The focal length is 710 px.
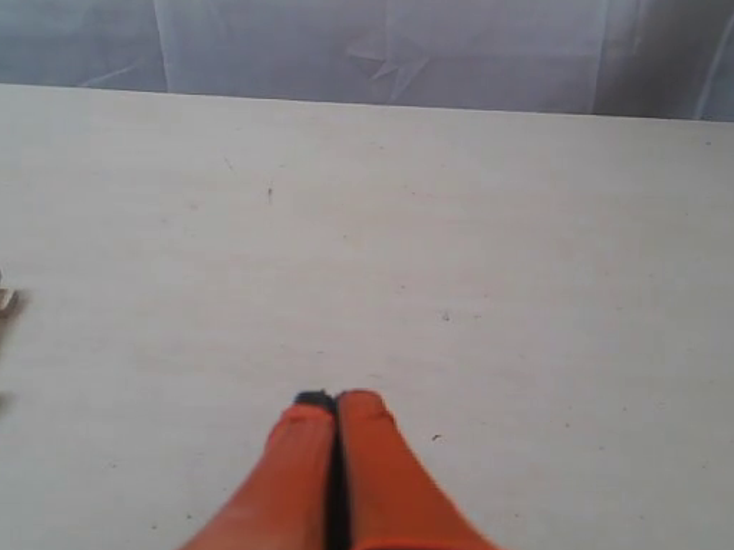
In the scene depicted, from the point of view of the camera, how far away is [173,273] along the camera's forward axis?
1.452 ft

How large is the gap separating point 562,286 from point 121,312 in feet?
0.884

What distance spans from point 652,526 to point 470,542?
10.83 inches

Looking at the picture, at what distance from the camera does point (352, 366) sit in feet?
1.254

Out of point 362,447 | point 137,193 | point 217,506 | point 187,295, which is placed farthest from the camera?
point 137,193

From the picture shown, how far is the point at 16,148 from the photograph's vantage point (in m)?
0.568

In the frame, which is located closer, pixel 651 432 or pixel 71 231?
pixel 651 432

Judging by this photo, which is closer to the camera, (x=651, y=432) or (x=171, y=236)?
(x=651, y=432)

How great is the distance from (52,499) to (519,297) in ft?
0.911

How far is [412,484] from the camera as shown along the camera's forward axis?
3.44 inches

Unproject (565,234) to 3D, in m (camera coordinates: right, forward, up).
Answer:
(0.138, 0.501, 0.028)

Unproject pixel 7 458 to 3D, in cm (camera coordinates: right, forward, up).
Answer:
(-16.4, 32.3, -8.4)

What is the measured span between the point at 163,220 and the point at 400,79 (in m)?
0.372

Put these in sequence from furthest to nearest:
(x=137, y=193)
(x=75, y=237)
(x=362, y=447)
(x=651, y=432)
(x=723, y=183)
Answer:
(x=723, y=183), (x=137, y=193), (x=75, y=237), (x=651, y=432), (x=362, y=447)

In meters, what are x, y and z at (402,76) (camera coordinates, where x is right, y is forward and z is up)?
(0.039, 0.764, 0.215)

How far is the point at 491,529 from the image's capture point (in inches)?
12.13

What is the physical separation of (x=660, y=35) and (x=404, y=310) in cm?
48.3

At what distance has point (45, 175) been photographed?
1.749 feet

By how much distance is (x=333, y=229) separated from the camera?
1.617 ft

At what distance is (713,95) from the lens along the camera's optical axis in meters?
0.760

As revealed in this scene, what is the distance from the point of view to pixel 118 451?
329 mm

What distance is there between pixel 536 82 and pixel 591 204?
271mm
